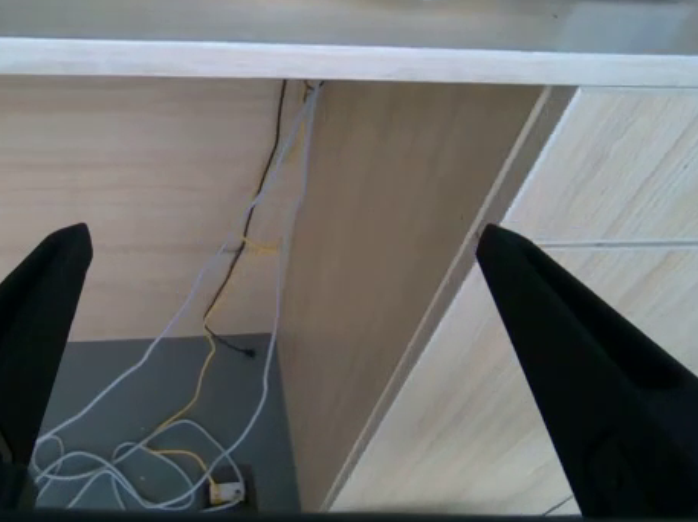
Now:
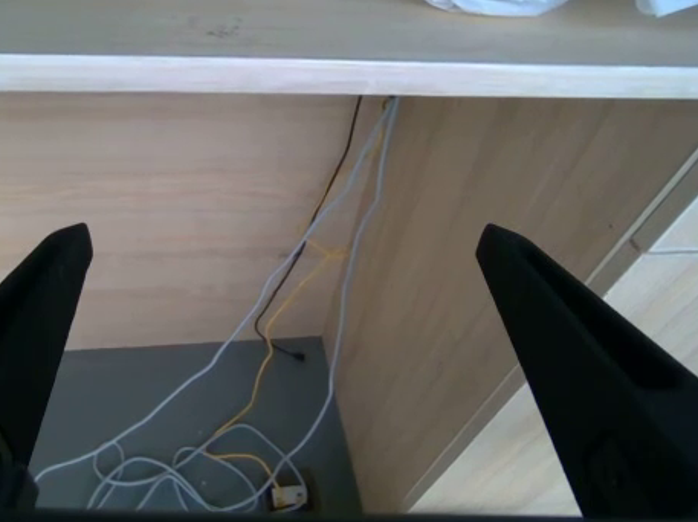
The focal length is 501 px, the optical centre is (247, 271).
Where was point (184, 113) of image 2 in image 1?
[103, 105]
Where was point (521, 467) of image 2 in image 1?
[434, 468]
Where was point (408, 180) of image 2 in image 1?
[327, 174]
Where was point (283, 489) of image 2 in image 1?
[220, 485]
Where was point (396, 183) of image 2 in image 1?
[319, 177]
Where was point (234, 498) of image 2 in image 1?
[170, 494]
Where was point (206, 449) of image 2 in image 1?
[147, 444]
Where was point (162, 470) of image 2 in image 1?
[100, 465]
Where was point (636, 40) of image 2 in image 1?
[390, 17]
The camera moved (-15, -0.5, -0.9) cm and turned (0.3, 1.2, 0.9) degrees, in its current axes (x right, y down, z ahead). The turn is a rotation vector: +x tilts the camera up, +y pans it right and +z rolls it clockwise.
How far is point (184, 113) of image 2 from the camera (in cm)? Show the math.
Same point in image 1: (103, 105)
Lens distortion: small
With the camera's turn undone = (103, 105) rotated by (-0.3, -1.2, -0.9) degrees = (89, 109)
Disparity in x = 89 - 184 = -95 px
Pixels from centre = 89 - 247 = -158 px
Depth = (focal length * move right - pixels from centre * move ahead) / disparity = (501 * (-15) - (-158) * (-0.9)) / (-95) = (-7515 - 142.2) / (-95) = -7657.2 / (-95) = 80.6 cm
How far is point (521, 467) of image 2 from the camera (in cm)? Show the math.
Same point in image 1: (434, 468)
Lens distortion: small
With the camera's turn undone = (434, 468) rotated by (-0.3, -1.2, -0.9) degrees = (426, 467)
Disparity in x = 426 - 521 = -95 px
Pixels from centre = 426 - 247 = 179 px
Depth = (focal length * move right - pixels from centre * move ahead) / disparity = (501 * (-15) - 179 * (-0.9)) / (-95) = (-7515 - (-161.1)) / (-95) = -7353.9 / (-95) = 77.4 cm
